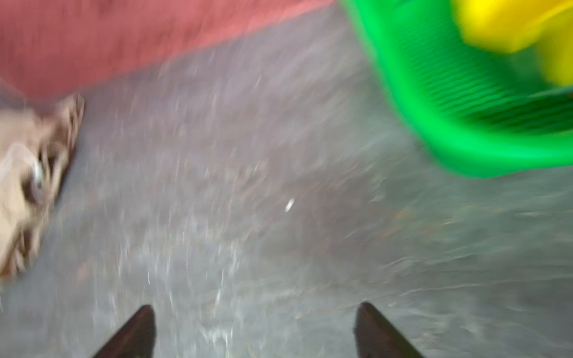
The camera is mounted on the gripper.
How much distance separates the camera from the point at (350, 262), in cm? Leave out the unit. 22.7
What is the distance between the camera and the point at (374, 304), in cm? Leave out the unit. 21.1
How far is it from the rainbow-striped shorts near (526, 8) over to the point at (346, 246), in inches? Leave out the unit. 7.5
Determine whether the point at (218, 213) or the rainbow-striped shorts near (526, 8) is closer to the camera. rainbow-striped shorts near (526, 8)
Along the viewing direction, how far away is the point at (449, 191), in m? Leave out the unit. 0.232
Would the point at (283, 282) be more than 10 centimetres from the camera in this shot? yes
